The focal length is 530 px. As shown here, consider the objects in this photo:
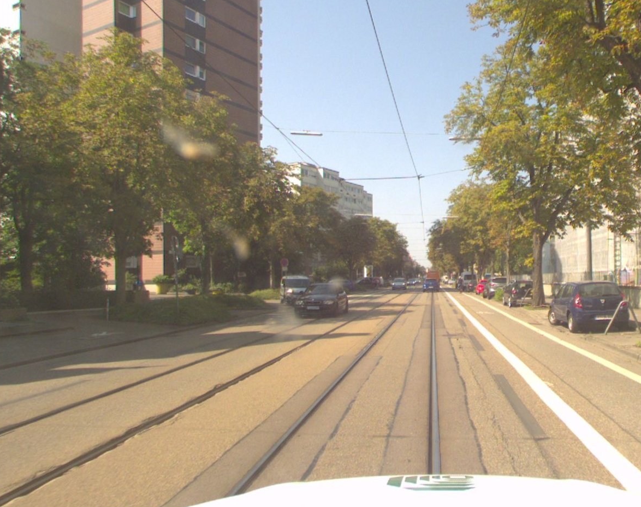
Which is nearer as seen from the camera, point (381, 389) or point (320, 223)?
point (381, 389)

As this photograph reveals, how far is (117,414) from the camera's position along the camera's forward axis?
6784 millimetres

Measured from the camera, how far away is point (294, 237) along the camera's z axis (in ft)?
134

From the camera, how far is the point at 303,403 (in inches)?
267

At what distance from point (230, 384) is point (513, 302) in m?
21.8

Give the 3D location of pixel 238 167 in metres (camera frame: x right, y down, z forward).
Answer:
(-3.91, -4.44, 29.57)

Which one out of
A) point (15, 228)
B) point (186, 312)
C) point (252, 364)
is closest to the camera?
point (252, 364)

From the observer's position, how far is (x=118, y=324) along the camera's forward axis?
21.0 meters

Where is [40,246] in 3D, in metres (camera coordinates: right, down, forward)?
(-16.65, -0.35, 36.90)

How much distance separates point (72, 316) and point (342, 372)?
63.4 feet

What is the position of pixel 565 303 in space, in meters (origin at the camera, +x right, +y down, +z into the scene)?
(7.60, 1.51, 15.11)

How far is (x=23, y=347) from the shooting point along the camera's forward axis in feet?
47.5

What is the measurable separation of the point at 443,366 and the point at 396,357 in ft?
4.83

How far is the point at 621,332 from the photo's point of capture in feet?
45.3

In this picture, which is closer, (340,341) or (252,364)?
(252,364)

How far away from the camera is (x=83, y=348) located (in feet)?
47.7

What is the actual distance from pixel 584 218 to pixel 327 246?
109ft

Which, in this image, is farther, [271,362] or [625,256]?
[625,256]

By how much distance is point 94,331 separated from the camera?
1847 cm

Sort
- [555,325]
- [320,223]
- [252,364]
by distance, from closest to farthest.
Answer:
1. [252,364]
2. [555,325]
3. [320,223]

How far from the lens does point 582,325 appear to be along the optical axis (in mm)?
14683

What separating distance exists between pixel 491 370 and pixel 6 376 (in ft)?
28.5

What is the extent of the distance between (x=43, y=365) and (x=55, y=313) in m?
15.4
